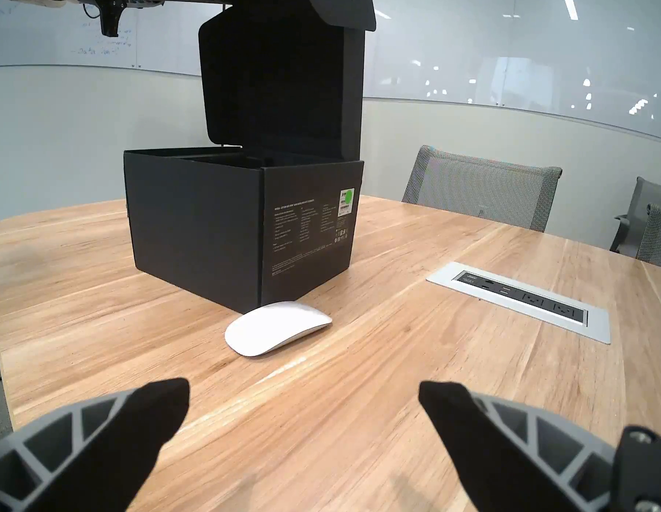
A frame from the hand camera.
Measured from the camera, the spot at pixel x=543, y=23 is 7 ft away.
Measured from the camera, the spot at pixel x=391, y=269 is 2 ft away.
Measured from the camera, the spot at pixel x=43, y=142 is 5 ft away.
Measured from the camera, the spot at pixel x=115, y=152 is 6 ft away.
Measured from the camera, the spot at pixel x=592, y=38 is 6 ft away.
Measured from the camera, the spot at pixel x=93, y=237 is 2 ft away.
